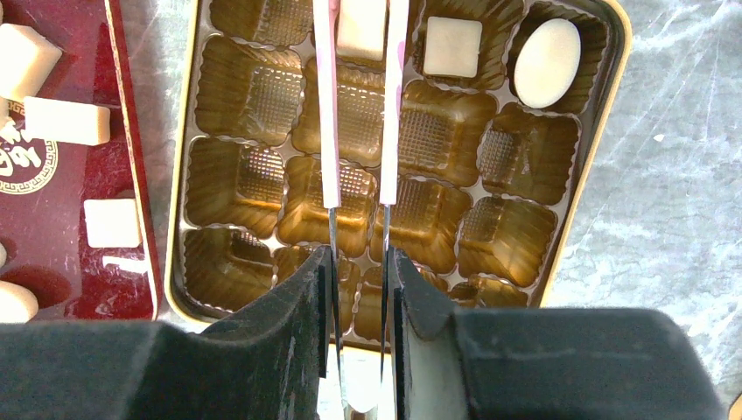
To bring the red tray seen at 83,290 to the middle of the view, should the viewport pan right or left?
[A] left
[B] right
[A] left
To drag the red tray seen at 83,290 toward the middle of the image, which side of it do you hold, left or right?
[A] left
[B] right
[B] right
